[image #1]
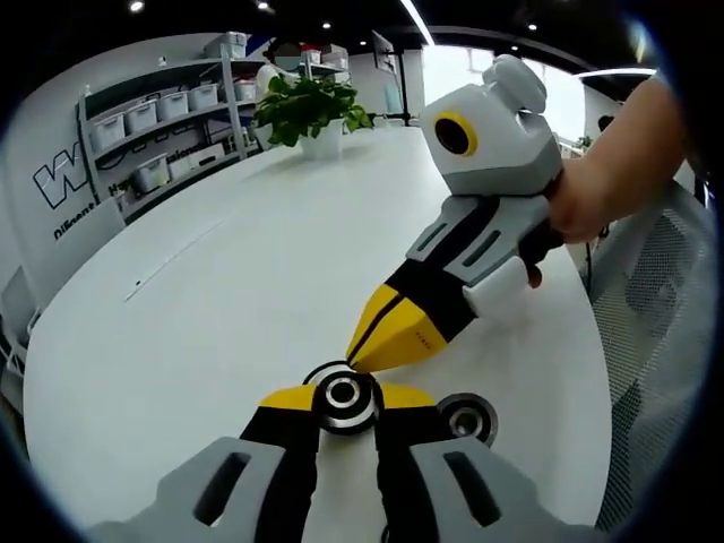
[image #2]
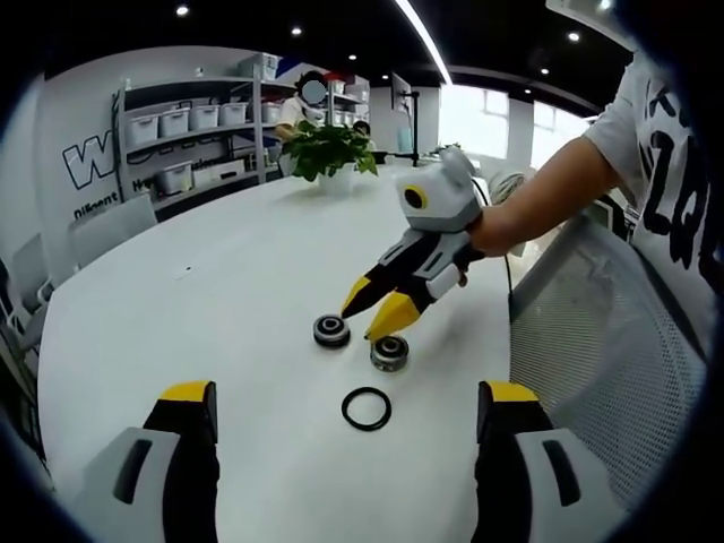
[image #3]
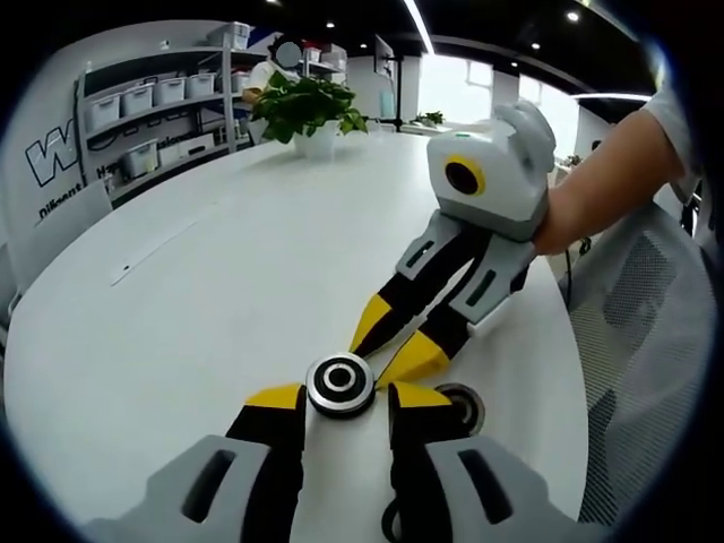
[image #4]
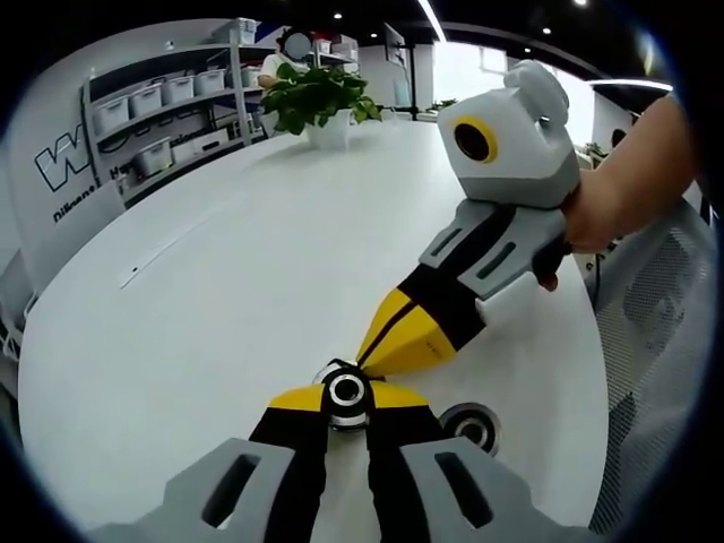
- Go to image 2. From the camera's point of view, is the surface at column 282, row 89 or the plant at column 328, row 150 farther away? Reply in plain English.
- The farther one is the surface at column 282, row 89.
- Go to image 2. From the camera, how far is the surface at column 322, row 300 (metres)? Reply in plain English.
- About 0.343 metres from the camera.
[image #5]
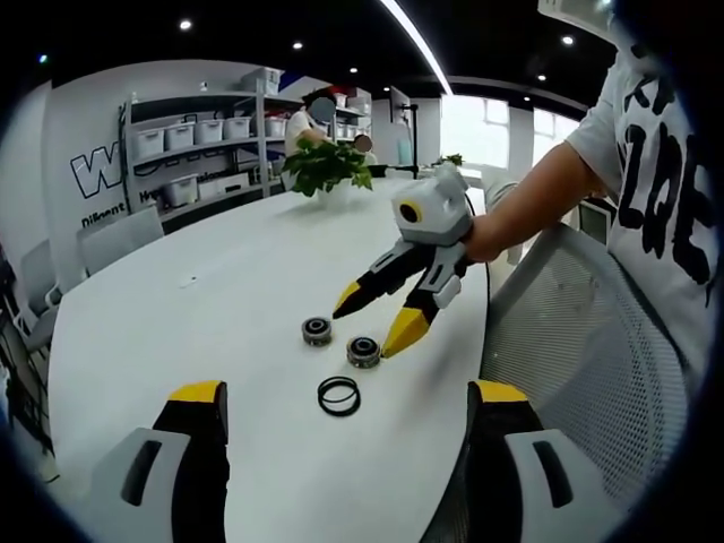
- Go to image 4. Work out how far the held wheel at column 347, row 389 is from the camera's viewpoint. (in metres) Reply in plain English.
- About 0.125 metres.
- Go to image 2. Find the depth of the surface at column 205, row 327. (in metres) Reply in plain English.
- I'd estimate 0.285 metres.
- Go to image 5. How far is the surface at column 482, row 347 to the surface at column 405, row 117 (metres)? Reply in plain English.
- Best guess: 2.334 metres.
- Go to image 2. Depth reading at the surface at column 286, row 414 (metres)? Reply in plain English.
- Around 0.194 metres.
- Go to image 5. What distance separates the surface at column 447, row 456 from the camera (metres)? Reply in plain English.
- Roughly 0.168 metres.
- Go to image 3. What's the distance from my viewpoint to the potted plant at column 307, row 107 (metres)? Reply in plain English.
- Its depth is about 0.562 metres.
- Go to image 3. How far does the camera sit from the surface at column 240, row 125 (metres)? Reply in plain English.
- Roughly 2.037 metres from the viewpoint.
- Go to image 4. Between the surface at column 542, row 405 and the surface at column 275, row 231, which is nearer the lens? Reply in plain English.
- It's the surface at column 542, row 405.
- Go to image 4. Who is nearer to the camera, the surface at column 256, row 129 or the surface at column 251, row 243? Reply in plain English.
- The surface at column 251, row 243, I think.
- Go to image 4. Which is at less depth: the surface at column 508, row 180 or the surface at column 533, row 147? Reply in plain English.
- The surface at column 533, row 147 is nearer the lens.
